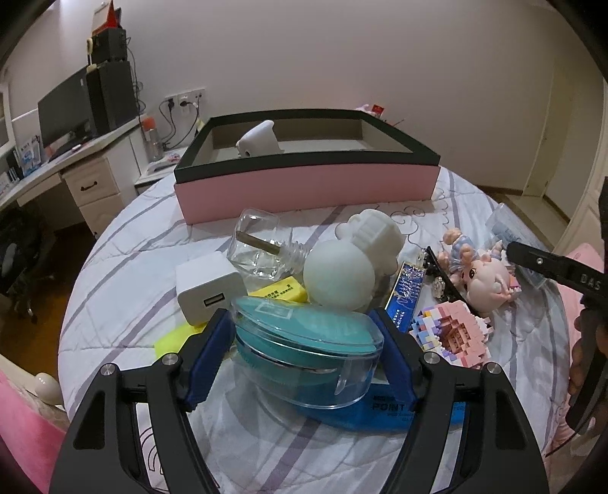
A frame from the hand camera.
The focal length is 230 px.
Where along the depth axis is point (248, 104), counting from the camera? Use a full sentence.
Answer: Point (248, 104) has a depth from the camera of 109cm.
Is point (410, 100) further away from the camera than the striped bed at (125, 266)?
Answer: yes
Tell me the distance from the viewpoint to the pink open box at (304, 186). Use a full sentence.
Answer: From the viewpoint of this photo, the pink open box at (304, 186) is 21cm away.
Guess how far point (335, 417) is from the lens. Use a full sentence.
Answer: In camera coordinates, point (335, 417) has a depth of 9cm.
